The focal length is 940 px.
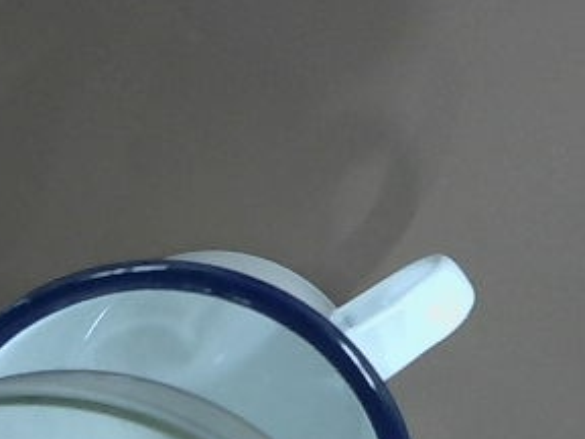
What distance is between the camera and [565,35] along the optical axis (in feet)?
0.964

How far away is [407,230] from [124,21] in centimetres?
11.1

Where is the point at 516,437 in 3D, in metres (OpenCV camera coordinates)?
(0.072, 0.070, 0.302)

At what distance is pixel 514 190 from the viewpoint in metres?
0.297

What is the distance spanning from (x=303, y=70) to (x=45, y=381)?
0.443ft

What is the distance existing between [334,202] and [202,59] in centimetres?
6.1

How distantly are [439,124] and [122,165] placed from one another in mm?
101

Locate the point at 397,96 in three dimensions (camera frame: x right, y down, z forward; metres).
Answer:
(0.033, -0.039, 0.297)

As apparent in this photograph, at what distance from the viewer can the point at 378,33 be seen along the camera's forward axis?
0.296m

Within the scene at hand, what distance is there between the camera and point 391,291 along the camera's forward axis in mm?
254

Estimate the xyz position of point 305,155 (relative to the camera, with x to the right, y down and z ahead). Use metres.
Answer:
(0.004, -0.020, 0.299)

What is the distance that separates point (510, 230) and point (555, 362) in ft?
0.147

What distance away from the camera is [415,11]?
0.295m

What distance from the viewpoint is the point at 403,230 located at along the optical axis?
299 millimetres

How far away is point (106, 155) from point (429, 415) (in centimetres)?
13.2

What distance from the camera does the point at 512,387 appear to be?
301 millimetres

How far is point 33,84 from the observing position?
30.1 cm

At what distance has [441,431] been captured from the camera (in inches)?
11.91
